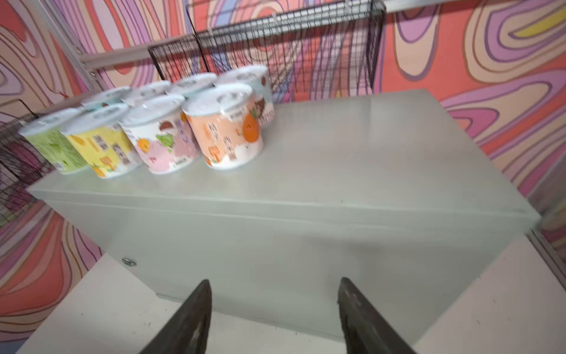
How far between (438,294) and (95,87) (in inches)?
36.65

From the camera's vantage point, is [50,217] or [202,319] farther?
[50,217]

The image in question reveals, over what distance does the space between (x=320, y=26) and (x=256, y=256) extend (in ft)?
1.297

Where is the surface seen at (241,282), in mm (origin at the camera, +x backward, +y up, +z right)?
(-287, -144, -44)

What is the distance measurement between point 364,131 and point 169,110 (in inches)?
8.42

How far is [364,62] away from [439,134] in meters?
0.305

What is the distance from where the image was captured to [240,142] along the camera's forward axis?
0.676 feet

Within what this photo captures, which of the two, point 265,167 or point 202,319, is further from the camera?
point 265,167

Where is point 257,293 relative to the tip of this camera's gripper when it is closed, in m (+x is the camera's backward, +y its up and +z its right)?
(-0.204, -0.115, -0.020)

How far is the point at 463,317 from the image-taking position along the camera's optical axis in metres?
0.362

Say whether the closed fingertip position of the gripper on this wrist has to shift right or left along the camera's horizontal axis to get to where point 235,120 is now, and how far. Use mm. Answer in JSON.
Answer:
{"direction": "left", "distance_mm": 34}

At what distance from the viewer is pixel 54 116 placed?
290mm

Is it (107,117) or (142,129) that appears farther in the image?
(107,117)

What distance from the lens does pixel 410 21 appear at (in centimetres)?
36.8

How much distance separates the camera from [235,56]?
49.9cm

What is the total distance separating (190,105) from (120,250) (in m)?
0.293

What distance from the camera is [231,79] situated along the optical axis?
10.33 inches

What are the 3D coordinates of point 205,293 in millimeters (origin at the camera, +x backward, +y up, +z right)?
(-84, -47, -28)

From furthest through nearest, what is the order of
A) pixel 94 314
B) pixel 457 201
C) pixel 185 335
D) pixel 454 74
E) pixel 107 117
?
pixel 94 314
pixel 454 74
pixel 107 117
pixel 457 201
pixel 185 335

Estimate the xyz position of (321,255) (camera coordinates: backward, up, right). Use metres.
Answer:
(-0.197, -0.074, 0.050)

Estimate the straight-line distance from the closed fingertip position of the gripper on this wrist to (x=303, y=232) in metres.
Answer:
0.092

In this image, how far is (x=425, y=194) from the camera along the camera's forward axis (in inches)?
5.74

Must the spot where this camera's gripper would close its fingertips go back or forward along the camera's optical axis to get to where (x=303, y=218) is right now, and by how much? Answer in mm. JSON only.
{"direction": "forward", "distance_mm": 76}

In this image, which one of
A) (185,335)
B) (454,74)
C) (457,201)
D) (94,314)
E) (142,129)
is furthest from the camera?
(94,314)

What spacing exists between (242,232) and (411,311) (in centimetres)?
21.0

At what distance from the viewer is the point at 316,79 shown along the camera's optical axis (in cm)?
47.7

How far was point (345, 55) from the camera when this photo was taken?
0.430 m
